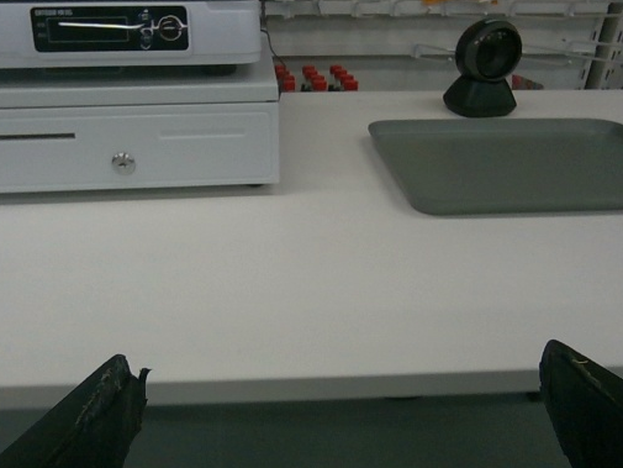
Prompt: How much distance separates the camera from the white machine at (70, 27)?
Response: Roughly 43.1 cm.

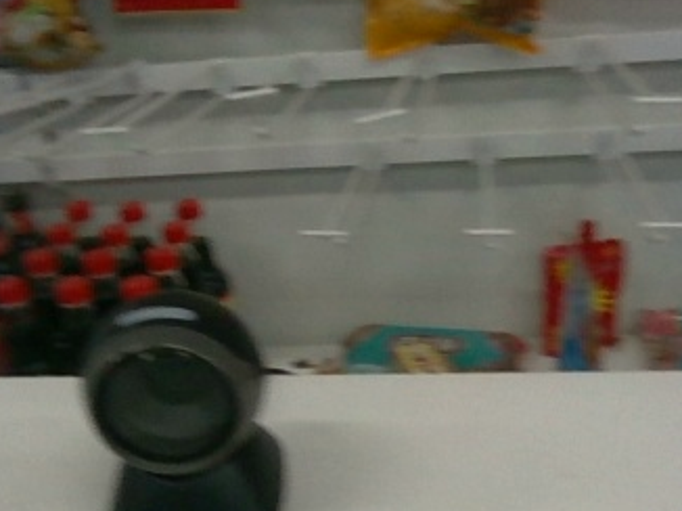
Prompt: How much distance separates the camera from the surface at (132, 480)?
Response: Roughly 43.5 cm.

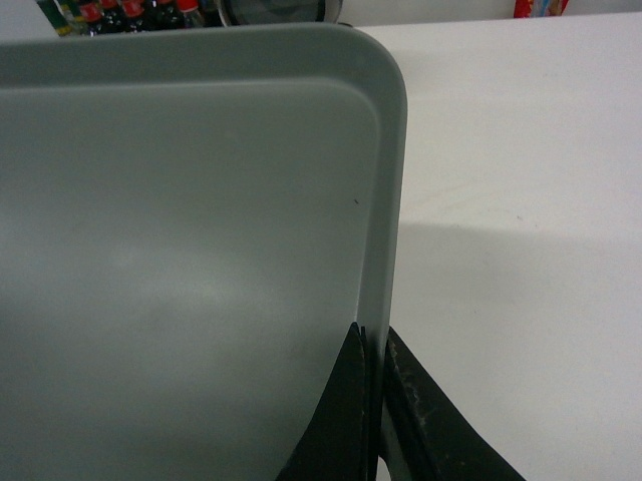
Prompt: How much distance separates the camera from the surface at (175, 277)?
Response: Roughly 12.1 cm.

